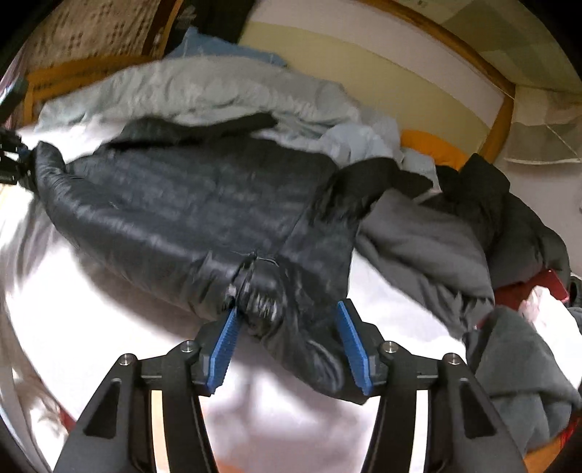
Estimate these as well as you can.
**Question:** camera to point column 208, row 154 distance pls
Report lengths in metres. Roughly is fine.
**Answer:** Approximately 0.44 metres

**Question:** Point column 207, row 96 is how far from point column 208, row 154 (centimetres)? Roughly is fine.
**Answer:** Approximately 40 centimetres

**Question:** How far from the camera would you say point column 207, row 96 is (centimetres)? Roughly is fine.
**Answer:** Approximately 63 centimetres

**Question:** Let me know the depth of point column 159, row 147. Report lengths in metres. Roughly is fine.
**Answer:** Approximately 0.41 metres

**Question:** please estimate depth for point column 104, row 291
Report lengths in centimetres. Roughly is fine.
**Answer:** Approximately 18 centimetres

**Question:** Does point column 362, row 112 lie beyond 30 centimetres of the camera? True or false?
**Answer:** True

